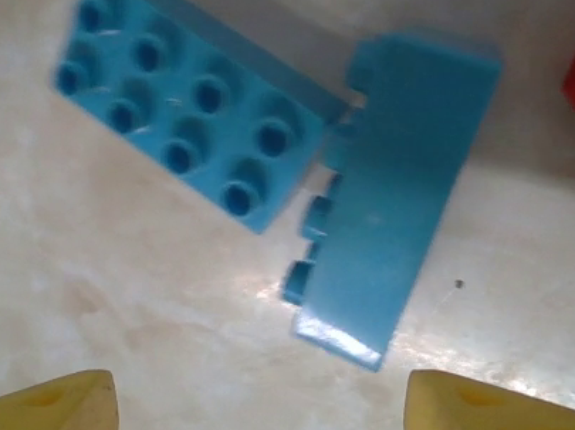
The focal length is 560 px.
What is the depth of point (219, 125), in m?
0.121
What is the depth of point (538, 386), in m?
0.132
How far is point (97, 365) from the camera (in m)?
0.189
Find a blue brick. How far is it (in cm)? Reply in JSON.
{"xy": [179, 84], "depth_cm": 12.2}
